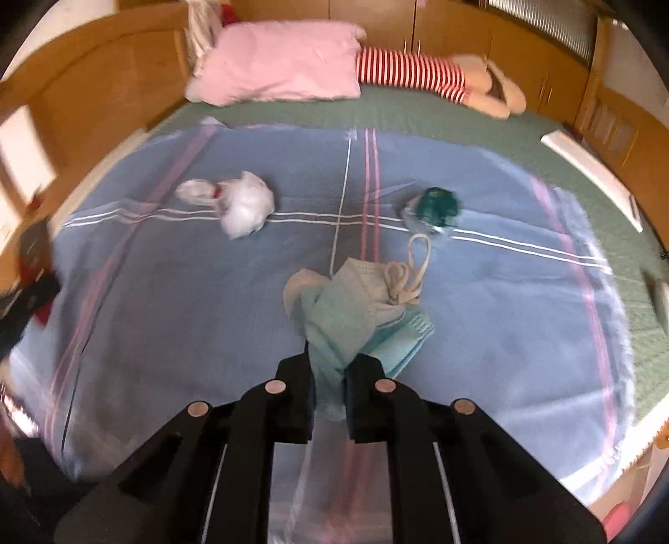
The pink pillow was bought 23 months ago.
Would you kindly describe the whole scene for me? A blue cloth with pink and white stripes is spread over a green-covered bed, with a few crumpled items lying on it and a black two-fingered gripper reaching in from the bottom. A pink pillow and a pair of doll-like legs in red and white stripes lie at the far end. Wooden panels and cabinets surround the bed.
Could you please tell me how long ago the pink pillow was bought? The pink pillow was bought 23 months ago.
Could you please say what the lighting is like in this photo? Soft, fairly even indoor light.
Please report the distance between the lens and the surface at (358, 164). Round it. Around 38 cm.
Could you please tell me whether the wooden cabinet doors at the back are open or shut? They are shut.
